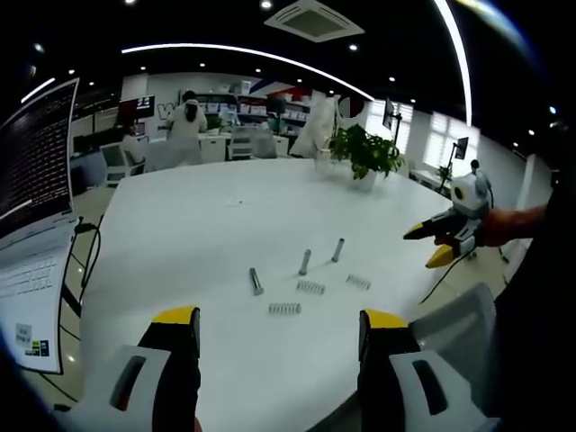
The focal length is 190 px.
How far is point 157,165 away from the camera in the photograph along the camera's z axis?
984 mm

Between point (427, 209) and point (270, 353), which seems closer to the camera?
point (270, 353)

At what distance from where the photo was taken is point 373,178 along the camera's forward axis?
0.897 meters

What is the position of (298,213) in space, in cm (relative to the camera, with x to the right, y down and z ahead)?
(4.8, -3.5, 60.6)

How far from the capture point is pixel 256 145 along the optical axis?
2655 millimetres

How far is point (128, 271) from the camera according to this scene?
0.962 feet

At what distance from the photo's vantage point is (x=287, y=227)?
0.525 m

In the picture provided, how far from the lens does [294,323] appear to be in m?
0.274

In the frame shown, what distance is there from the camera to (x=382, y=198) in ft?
2.887

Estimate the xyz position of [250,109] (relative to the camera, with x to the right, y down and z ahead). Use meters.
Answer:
(-0.976, -3.448, 4.896)

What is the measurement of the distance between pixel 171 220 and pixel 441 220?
0.663 meters

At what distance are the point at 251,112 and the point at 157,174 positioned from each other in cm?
512.7

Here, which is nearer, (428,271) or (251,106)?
(428,271)

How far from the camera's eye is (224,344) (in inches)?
8.87

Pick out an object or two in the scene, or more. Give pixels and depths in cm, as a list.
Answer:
- potted plant (364, 153): 81.2 cm
- spring (285, 309): 29.7 cm

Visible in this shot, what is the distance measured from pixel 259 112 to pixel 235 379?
606.8cm

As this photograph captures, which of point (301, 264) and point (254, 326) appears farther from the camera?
point (301, 264)

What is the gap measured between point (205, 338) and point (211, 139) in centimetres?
302.8
